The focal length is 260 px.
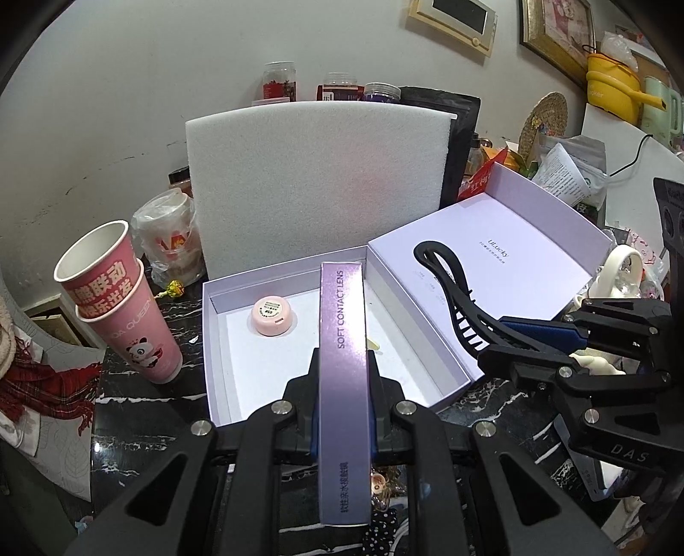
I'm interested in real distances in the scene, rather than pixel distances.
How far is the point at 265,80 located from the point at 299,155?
230 millimetres

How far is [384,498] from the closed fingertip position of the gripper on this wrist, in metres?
0.14

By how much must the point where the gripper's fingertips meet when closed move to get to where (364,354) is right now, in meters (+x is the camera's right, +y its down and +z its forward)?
(0.007, -0.015, -0.052)

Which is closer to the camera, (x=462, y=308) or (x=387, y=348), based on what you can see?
(x=462, y=308)

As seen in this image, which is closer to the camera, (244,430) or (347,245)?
(244,430)

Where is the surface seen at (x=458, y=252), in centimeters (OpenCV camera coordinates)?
(14.3, -4.4, 29.5)

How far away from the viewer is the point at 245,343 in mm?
293

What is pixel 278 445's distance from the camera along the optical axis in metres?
0.07

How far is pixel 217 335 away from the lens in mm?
286

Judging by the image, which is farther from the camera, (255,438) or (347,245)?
(347,245)

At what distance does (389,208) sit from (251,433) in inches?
12.92

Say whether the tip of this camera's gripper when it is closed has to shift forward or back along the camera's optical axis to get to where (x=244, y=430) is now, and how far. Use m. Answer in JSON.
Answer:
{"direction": "back", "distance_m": 0.063}

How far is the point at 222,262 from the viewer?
0.34 m

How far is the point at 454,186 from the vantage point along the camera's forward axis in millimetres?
337

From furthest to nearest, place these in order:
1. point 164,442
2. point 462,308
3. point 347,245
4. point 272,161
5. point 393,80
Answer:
point 393,80 → point 347,245 → point 272,161 → point 164,442 → point 462,308

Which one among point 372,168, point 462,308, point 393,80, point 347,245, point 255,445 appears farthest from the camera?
point 393,80

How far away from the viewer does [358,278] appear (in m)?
0.09

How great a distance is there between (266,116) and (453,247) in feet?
0.91

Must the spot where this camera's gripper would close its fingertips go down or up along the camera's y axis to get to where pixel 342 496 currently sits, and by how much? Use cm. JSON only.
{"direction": "down", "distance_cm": 2.3}

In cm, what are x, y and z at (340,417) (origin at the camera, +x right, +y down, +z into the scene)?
(0.0, 3.7, 6.9)

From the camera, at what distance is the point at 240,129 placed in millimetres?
253

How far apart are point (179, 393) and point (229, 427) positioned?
23.3 cm

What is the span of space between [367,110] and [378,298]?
0.24 meters

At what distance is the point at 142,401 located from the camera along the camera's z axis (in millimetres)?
223

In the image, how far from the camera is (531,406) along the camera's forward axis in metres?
0.23

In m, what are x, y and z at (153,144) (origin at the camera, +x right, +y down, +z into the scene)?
(-0.371, -0.287, 0.359)

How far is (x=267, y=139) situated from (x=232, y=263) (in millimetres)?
176
